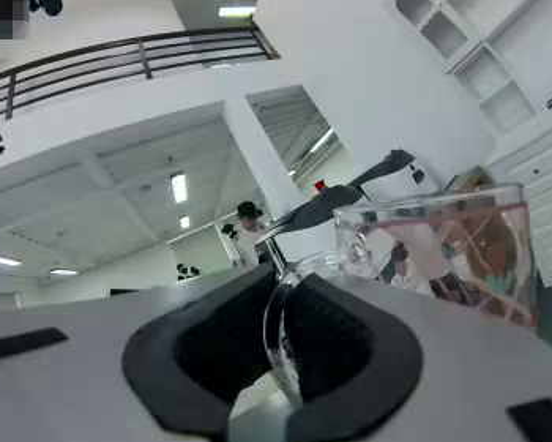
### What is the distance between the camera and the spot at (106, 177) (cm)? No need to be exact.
264 cm.

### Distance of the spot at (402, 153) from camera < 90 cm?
No.

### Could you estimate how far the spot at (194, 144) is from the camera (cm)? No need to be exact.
301 cm.

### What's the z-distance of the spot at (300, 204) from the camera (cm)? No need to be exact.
210 cm.

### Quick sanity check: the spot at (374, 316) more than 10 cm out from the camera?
No.

